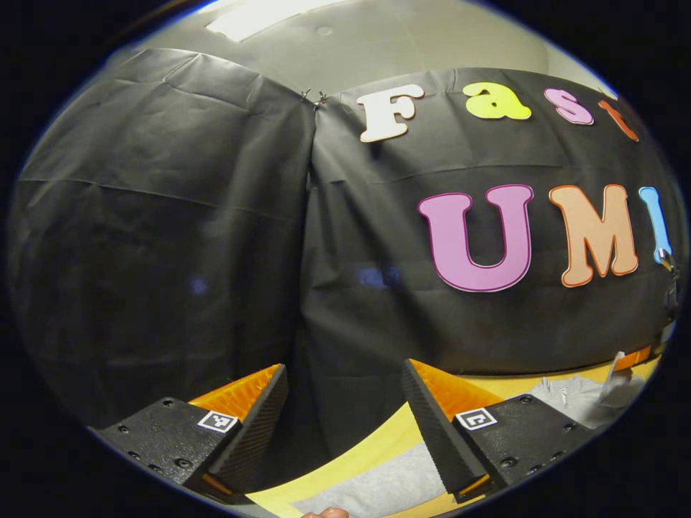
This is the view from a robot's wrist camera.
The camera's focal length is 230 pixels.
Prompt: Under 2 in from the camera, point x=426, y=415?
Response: no

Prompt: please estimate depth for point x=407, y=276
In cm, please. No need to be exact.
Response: Roughly 68 cm from the viewpoint.

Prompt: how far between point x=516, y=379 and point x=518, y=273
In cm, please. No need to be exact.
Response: ~37 cm

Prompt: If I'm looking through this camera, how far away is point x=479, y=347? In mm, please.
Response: It's about 570 mm away.

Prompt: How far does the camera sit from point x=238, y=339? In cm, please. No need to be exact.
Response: Approximately 48 cm.

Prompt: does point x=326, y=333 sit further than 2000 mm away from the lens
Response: no

